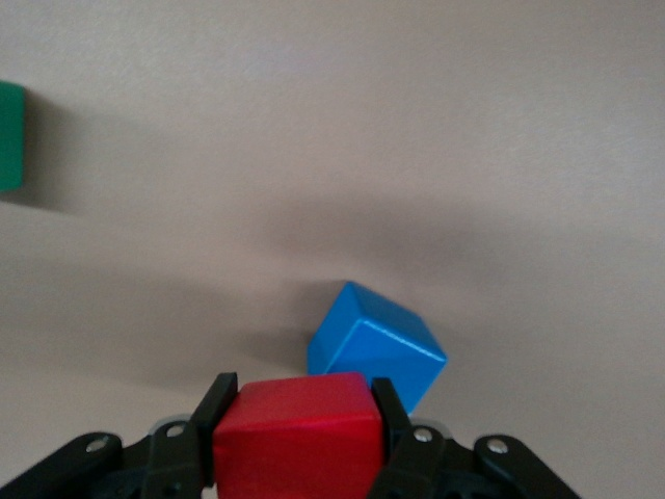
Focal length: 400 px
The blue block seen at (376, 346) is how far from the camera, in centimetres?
18 cm

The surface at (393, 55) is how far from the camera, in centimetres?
20 cm

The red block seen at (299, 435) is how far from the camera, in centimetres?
12 cm

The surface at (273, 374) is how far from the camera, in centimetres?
24 cm

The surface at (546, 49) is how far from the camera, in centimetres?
20 cm

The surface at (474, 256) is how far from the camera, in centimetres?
23 cm

